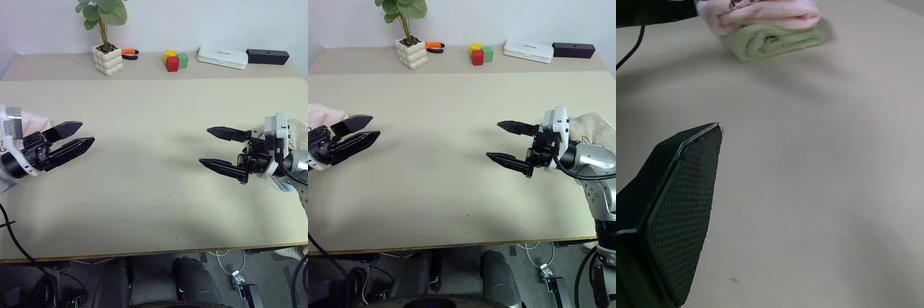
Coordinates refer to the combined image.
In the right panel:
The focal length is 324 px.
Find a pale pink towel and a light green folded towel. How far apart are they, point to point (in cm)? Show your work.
Pale pink towel: at (764, 2), depth ≈ 48.1 cm
Light green folded towel: at (776, 41), depth ≈ 49.7 cm
Gap in the image plane ≈ 5.8 cm
Depth gap = 49.7 − 48.1 = 1.6 cm
Straight-line distance = √(gap in the image plane² + depth gap²) = √(5.8² + 1.6²) = 6.0 cm
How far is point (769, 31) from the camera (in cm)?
48.4
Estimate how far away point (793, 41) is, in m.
0.512
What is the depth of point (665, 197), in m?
0.062
